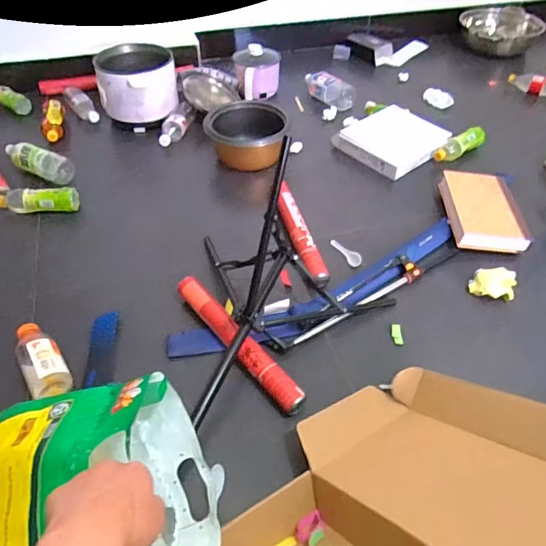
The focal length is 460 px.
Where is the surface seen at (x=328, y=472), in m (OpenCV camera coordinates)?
(0.085, 0.303, 0.700)

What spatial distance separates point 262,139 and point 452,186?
1.831 feet

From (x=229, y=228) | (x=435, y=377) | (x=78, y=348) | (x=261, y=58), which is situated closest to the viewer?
(x=435, y=377)

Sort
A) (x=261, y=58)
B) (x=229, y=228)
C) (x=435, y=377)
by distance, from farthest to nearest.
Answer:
(x=261, y=58)
(x=229, y=228)
(x=435, y=377)

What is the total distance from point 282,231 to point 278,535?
0.709 meters

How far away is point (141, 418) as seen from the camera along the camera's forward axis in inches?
23.20

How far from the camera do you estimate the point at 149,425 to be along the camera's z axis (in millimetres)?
587

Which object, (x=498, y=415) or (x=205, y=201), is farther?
(x=205, y=201)

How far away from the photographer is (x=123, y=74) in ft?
4.710

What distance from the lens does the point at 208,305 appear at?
0.972 m

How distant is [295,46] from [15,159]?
135.2 cm

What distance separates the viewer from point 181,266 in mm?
1254

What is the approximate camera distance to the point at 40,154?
1.306m

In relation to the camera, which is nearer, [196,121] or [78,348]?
[78,348]

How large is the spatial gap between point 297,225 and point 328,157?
433 mm

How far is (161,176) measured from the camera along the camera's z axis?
1.424 meters

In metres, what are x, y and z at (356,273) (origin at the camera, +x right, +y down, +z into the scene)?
(0.202, 0.002, 1.112)

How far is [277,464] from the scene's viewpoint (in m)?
0.822

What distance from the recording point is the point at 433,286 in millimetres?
1069

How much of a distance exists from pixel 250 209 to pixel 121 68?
0.679 m

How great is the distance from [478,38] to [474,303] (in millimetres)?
1622

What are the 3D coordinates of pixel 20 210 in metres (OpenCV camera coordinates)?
(-0.672, -0.166, 1.227)

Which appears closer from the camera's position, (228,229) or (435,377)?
(435,377)
